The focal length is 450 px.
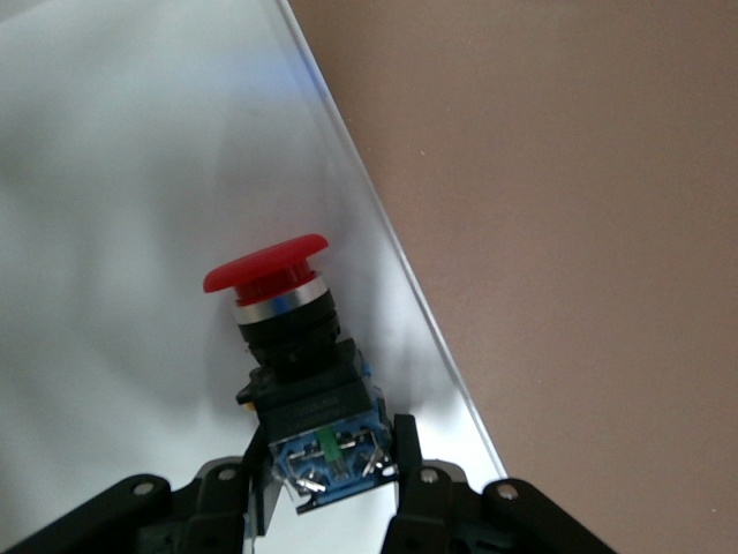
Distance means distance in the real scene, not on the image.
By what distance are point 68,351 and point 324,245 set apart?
0.108 metres

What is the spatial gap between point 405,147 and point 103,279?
132 millimetres

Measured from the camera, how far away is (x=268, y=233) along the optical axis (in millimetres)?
163

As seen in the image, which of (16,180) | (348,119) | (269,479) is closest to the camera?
(269,479)

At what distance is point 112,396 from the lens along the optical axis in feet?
0.550

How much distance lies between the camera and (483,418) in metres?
0.211

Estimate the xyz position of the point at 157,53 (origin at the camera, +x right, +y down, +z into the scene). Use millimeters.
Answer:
(-74, -78, 153)

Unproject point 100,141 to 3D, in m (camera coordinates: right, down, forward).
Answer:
(-0.096, -0.048, 0.156)

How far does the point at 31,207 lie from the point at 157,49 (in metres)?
0.072

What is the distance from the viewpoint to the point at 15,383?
164mm

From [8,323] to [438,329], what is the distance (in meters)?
0.170

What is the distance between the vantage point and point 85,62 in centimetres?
15.3

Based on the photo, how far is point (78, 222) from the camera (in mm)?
159

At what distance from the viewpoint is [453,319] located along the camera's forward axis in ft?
0.685

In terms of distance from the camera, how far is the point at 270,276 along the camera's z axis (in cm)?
13.6

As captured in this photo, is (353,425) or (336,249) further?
(336,249)

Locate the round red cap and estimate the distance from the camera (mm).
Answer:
[270,267], 132 mm

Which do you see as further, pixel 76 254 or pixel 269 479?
pixel 76 254
